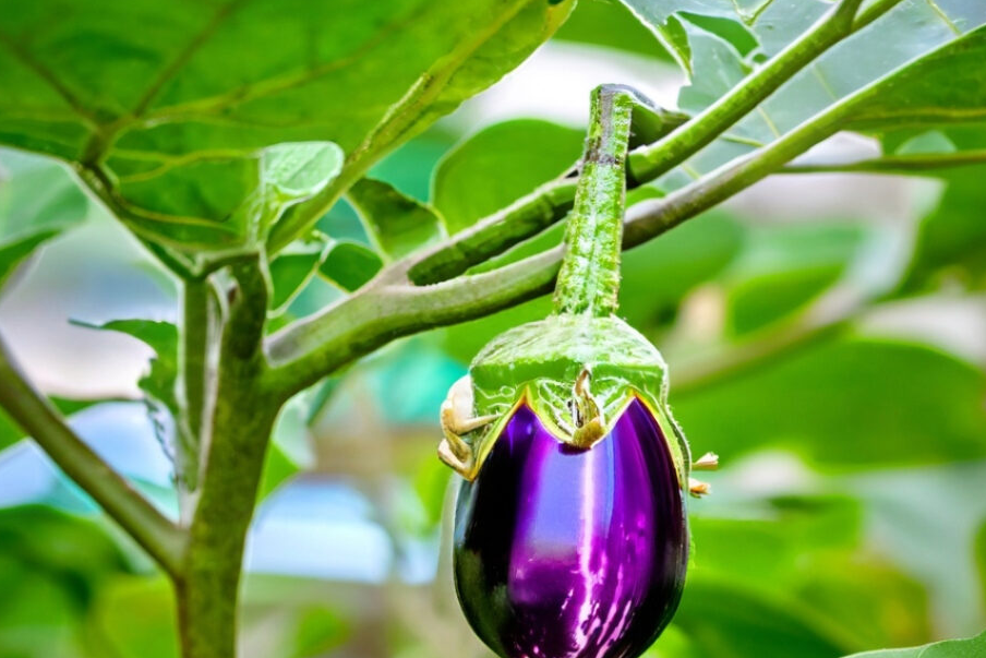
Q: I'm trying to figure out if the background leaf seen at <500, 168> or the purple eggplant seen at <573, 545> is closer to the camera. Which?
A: The purple eggplant
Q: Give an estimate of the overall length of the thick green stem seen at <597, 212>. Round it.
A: About 6 cm
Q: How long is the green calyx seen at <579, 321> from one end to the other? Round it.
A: About 9 cm
